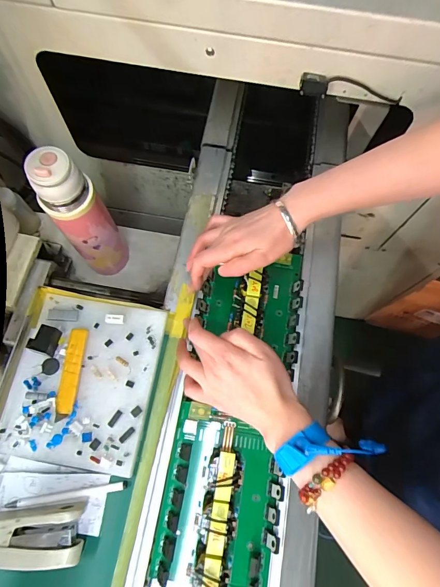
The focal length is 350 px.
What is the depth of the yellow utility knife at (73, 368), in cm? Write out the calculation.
Edges: (80, 328), (62, 418)
True size parallel to the image plane ≈ 10.7 cm
Size in pixels = √((80 - 62)² + (418 - 328)²) = 92 px
Distance = focal length × true size / size in pixels = 350 × 10.7 / 92 = 40.7 cm
